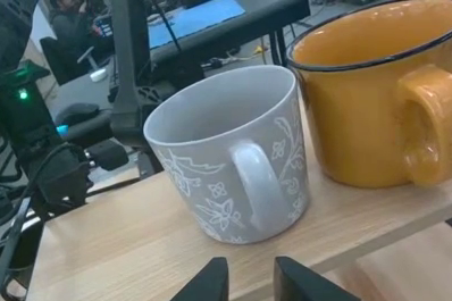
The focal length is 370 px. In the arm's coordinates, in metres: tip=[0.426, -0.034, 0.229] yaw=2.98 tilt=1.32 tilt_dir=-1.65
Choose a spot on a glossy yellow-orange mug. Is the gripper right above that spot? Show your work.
Glossy yellow-orange mug: at (374, 60)
Where the gripper would land: below the image
Offset right in the image: about 0.080 m
Offset up in the image: about 0.125 m
Image right, in the arm's axes = (cos(yaw), sin(yaw)) = (cos(2.98), sin(2.98)) = (-0.987, 0.161)
Image up, in the arm's axes = (-sin(yaw), cos(yaw)) = (-0.161, -0.987)
Move = offset right * image right + offset up * image up = 0.080 * (-0.987, 0.161) + 0.125 * (-0.161, -0.987) = (-0.099, -0.110) m
New position = tip + move = (0.426, -0.034) + (-0.099, -0.110) = (0.327, -0.144) m
Distance to move = sqrt((-0.099)^2 + (-0.110)^2) = 0.148 m
Lined up (within 0.02 m)? 0.148 >= 0.02, so no
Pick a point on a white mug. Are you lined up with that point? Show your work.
White mug: at (250, 170)
Where the gripper would land: below the image
Offset right in the image: about 0.004 m
Offset up in the image: about 0.075 m
Image right, in the arm's axes = (cos(yaw), sin(yaw)) = (cos(2.98), sin(2.98)) = (-0.987, 0.161)
Image up, in the arm's axes = (-sin(yaw), cos(yaw)) = (-0.161, -0.987)
Move = offset right * image right + offset up * image up = 0.004 * (-0.987, 0.161) + 0.075 * (-0.161, -0.987) = (-0.016, -0.073) m
New position = tip + move = (0.426, -0.034) + (-0.016, -0.073) = (0.410, -0.107) m
Distance to move = sqrt((-0.016)^2 + (-0.073)^2) = 0.075 m
Lined up (within 0.02 m)? 0.075 >= 0.02, so no
